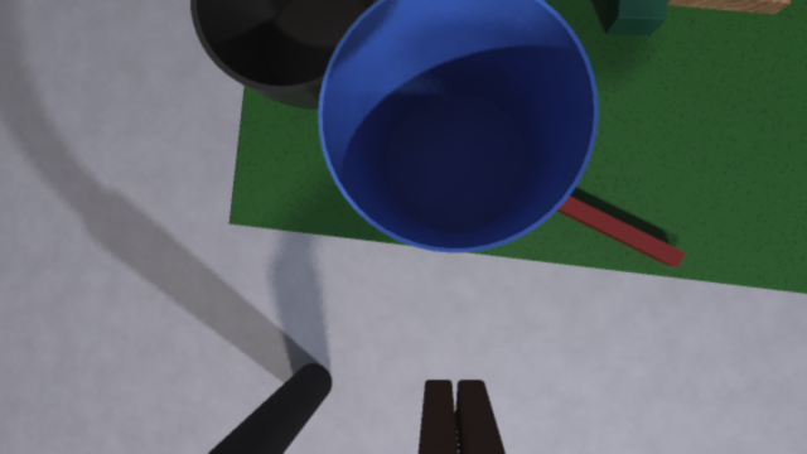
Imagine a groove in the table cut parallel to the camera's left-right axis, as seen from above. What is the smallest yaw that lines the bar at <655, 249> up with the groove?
27 degrees

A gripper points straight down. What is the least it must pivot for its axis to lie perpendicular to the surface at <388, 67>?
89 degrees

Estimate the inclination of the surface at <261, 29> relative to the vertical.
12 degrees

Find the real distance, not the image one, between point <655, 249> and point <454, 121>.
7.2in

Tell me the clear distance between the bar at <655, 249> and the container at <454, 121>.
0.9in

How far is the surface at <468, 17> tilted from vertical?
1 degree

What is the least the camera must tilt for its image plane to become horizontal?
6 degrees

